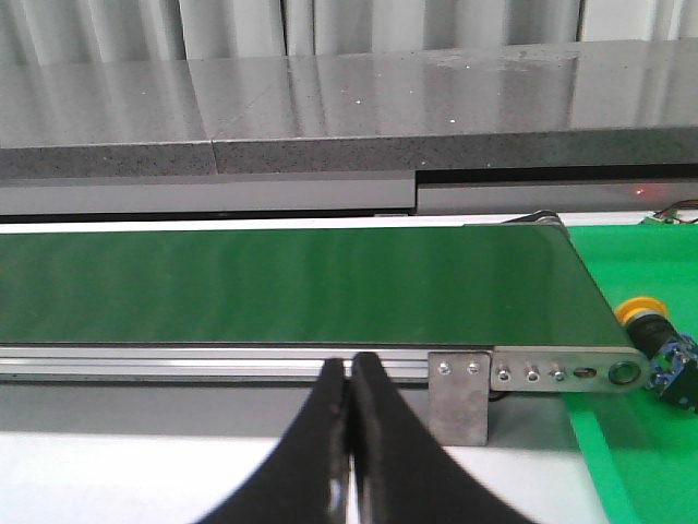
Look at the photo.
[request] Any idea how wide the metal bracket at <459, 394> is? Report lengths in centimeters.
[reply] About 3.1 cm.
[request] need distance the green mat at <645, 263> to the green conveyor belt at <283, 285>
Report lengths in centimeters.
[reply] About 29.8 cm.
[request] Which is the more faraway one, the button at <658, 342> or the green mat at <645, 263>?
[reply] The green mat.
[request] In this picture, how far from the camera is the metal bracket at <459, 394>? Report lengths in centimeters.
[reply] About 28.7 cm.
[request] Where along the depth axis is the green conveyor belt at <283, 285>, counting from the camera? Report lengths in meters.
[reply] About 0.346 m.
